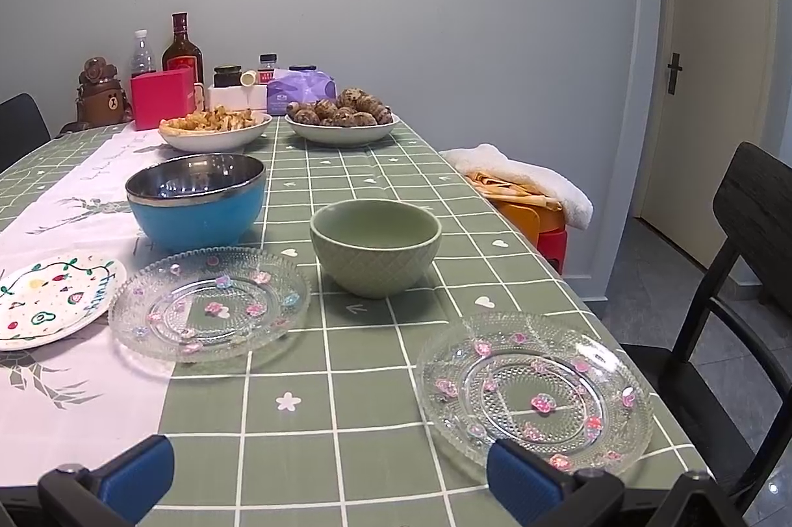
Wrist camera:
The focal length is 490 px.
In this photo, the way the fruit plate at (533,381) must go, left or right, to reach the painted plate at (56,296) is left.
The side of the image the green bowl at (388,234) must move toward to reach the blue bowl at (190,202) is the left.
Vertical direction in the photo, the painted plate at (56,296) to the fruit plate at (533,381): down.
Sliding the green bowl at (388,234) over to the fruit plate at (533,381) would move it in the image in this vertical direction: down.
